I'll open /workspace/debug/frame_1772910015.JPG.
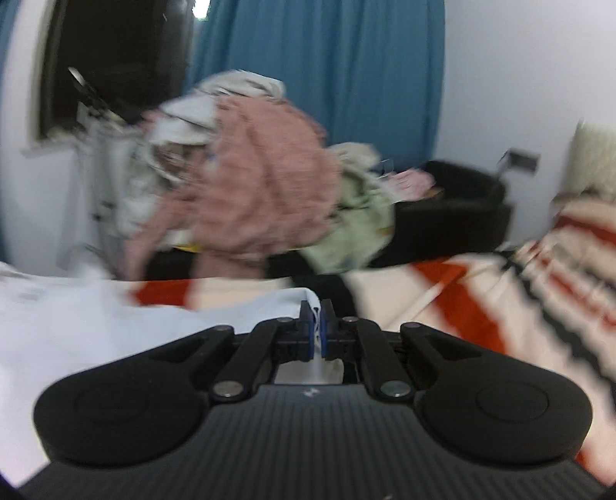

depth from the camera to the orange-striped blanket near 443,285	37.2 cm
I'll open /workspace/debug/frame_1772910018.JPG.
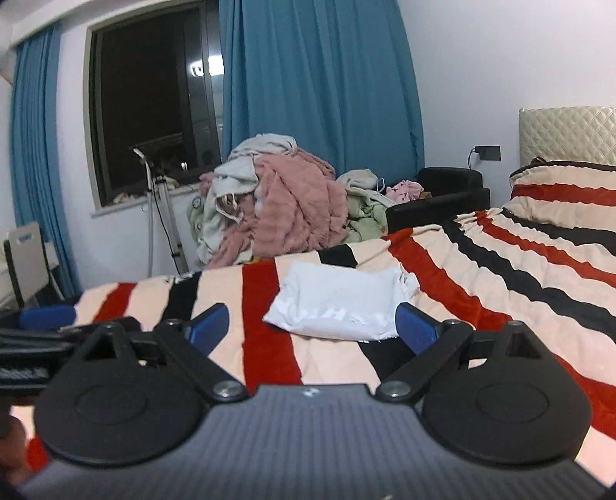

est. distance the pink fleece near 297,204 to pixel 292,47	118.2 cm
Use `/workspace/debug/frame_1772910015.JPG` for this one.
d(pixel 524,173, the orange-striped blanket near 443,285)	112.1 cm
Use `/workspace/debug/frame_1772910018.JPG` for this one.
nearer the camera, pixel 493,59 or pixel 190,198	pixel 493,59
